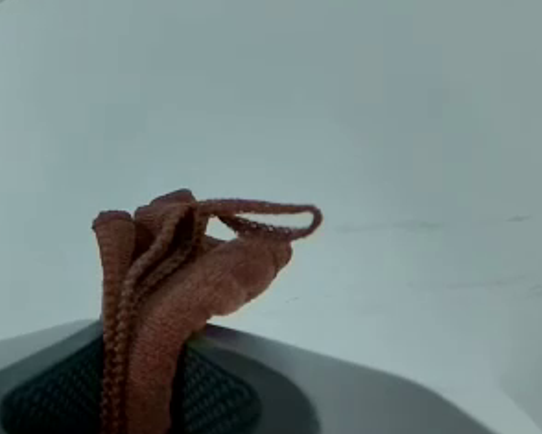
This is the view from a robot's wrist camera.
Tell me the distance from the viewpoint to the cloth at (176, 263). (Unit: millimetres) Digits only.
90
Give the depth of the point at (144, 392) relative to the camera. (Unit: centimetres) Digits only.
7.7
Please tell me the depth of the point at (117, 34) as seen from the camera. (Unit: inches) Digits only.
24.3
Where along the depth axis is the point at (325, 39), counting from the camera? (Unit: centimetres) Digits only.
56.7
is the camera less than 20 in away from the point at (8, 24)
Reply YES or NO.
NO.
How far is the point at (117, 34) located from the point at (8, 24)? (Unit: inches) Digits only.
29.8
